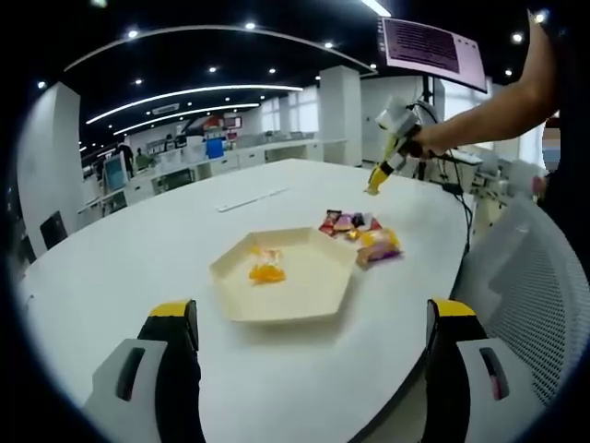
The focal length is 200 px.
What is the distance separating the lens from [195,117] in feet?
17.515

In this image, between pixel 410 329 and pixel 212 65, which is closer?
pixel 410 329

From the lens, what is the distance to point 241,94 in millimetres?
5248

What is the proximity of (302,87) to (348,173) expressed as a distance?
19.061 feet

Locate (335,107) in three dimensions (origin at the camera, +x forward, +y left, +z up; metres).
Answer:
(4.005, -0.631, 2.628)

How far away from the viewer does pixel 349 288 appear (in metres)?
0.263

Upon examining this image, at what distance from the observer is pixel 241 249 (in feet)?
1.061

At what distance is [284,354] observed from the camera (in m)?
0.173

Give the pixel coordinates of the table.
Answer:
[138, 240]

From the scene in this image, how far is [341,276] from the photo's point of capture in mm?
281

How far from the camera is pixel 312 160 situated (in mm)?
3319

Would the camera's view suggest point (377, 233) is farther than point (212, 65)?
No

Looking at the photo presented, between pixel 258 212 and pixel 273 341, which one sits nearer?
pixel 273 341

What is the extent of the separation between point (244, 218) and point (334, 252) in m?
0.282

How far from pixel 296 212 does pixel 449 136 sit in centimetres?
41.3

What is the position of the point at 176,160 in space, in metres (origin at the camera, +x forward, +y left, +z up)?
(1.904, 1.609, 0.728)

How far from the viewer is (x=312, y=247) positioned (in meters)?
0.351

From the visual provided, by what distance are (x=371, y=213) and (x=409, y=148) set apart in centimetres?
18.4
